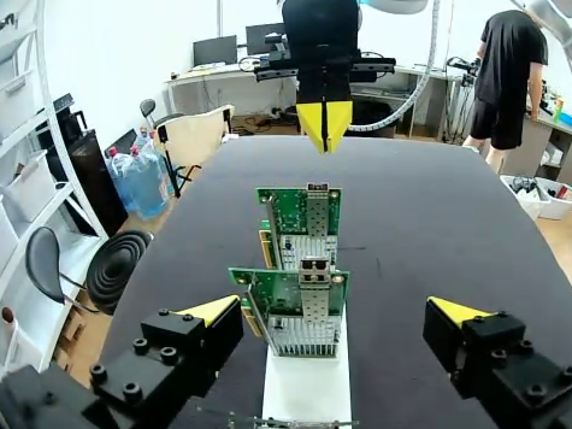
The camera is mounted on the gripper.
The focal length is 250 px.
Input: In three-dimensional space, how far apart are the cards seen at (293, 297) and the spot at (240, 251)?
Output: 21.2 cm
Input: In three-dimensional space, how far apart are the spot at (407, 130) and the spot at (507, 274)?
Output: 267.0 cm
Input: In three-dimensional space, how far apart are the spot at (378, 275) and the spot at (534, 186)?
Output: 200.9 cm
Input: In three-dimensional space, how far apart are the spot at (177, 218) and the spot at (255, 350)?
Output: 26.7 cm
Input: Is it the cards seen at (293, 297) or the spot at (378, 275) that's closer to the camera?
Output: the cards seen at (293, 297)
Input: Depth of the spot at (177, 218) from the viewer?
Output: 41.3 cm
